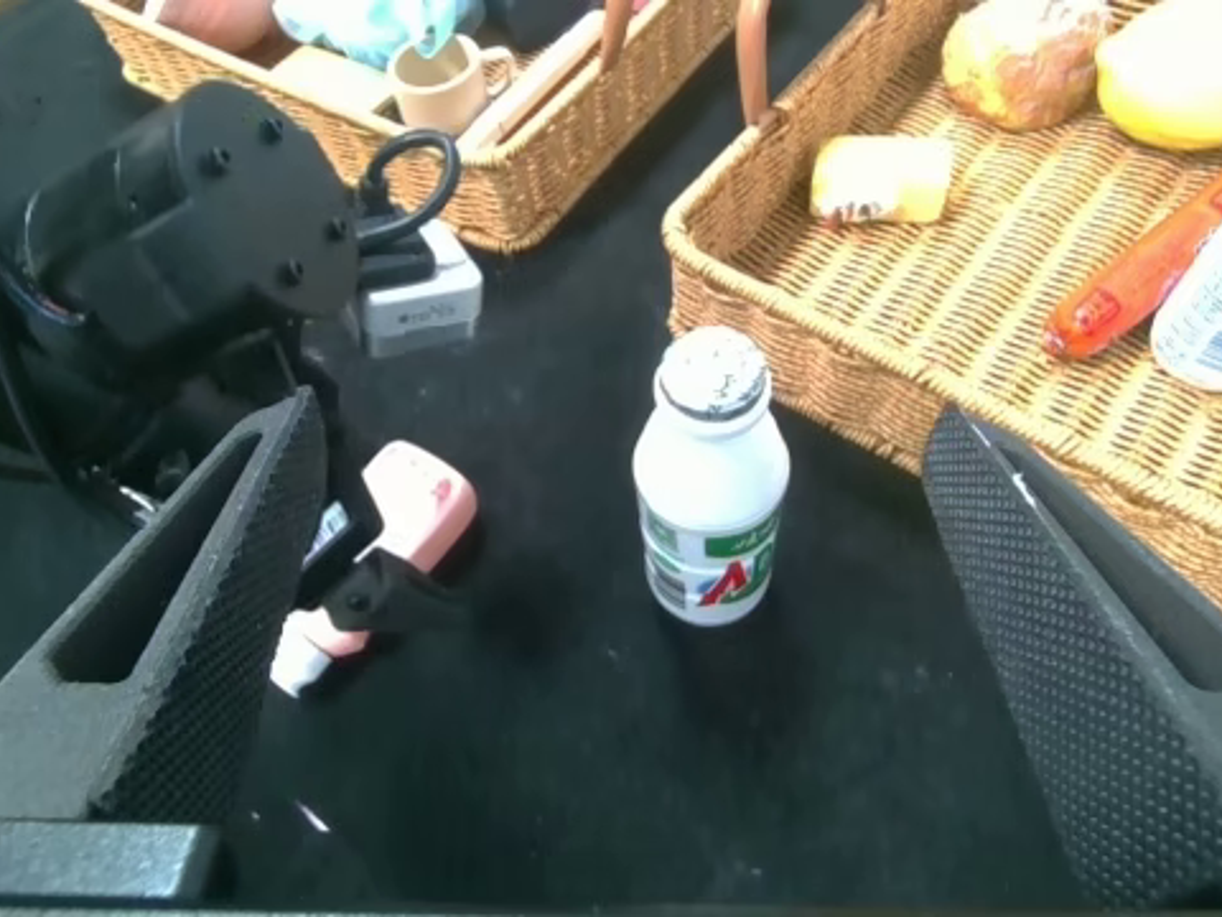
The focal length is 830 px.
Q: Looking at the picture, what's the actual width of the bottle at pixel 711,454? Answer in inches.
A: 1.9 inches
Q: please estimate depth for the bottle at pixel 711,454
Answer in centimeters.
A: 24.7 centimeters
